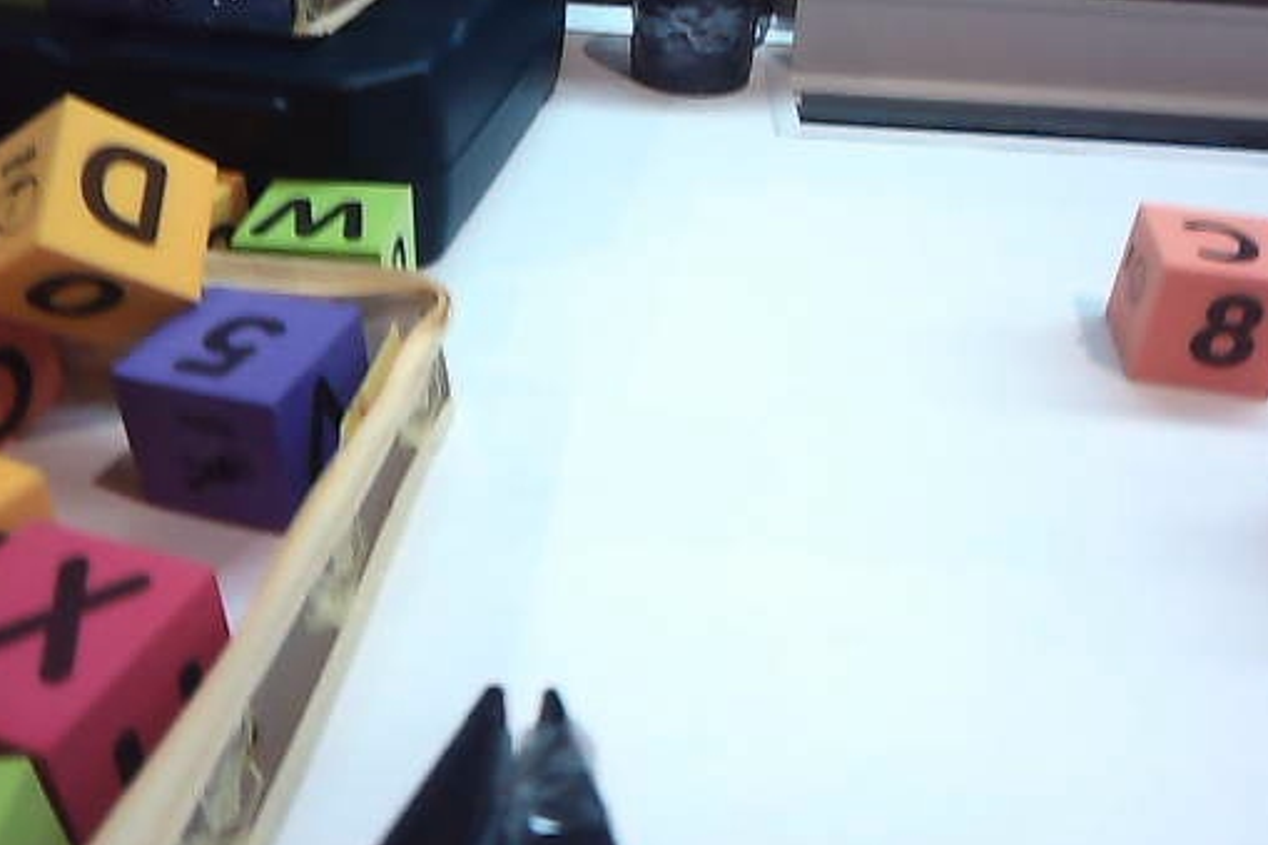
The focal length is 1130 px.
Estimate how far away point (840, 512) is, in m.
0.354
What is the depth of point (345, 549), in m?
0.296
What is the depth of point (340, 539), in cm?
28.8
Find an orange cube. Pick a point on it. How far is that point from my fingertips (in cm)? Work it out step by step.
Where the fingertips would meet: at (518, 733), depth: about 9.5 cm
Orange cube: at (1214, 287), depth: about 39.8 cm
Ahead = object depth - fingertip depth = 39.8 - 9.5 = 30.3 cm
Right of the fingertips: about 21.4 cm
Down from the fingertips: about -3.5 cm
Distance = sqrt(ahead^2 + right^2 + down^2) = sqrt(30.3^2 + 21.4^2 + (-3.5)^2) = 37.3 cm
